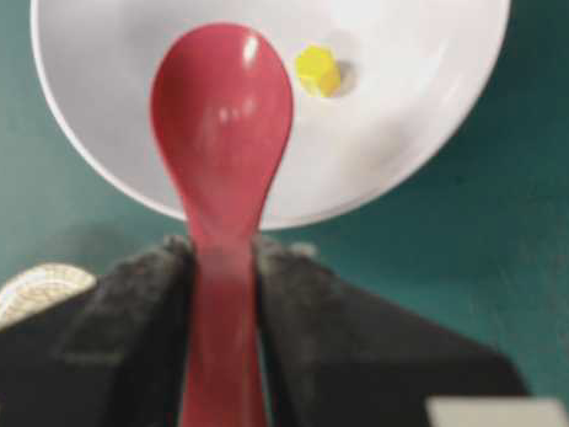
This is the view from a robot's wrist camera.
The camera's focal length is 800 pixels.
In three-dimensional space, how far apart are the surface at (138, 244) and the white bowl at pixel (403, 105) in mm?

Roughly 122 millimeters.

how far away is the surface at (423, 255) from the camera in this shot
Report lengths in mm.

Roughly 307 millimeters.

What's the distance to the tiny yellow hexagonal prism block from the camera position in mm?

Roughly 296 millimeters.

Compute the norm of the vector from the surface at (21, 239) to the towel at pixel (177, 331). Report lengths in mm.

I don't see any towel in this image.

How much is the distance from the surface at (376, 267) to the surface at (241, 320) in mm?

Roughly 162 millimeters.

